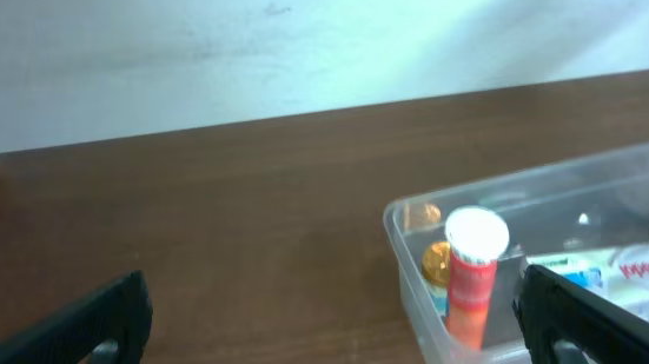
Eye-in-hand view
Laterally, the container near <578, 204> lies away from the gripper tips by 8.8 inches to the right.
Moving straight along its axis, the tool tip reaches the level of the container near <578, 204> after 8.9 inches.
